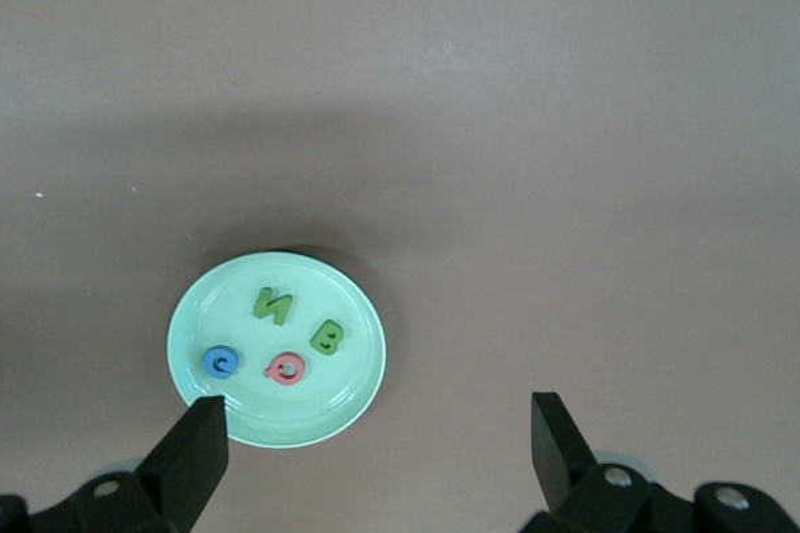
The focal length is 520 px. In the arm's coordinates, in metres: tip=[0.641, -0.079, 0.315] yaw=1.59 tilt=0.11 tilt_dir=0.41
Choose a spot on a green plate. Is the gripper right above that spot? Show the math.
Green plate: pixel (350, 406)
Spot straight below the gripper: (383, 205)
Error right in the picture ≈ -0.037 m
Error up in the picture ≈ -0.196 m
Picture right, in the arm's axes = (cos(yaw), sin(yaw)) = (cos(1.59), sin(1.59)) = (-0.019, 1.000)
Picture up, in the arm's axes = (-sin(yaw), cos(yaw)) = (-1.000, -0.019)
Move = error right × picture right + error up × picture up = -0.037 × (-0.019, 1.000) + (-0.196) × (-1.000, -0.019) = (0.197, -0.033) m
New position = tip + move = (0.641, -0.079) + (0.197, -0.033) = (0.838, -0.112) m
Distance to move = √(0.197² + (-0.033)²) = 0.200 m
Lined up (within 0.02 m)? 0.200 ≥ 0.02, so no
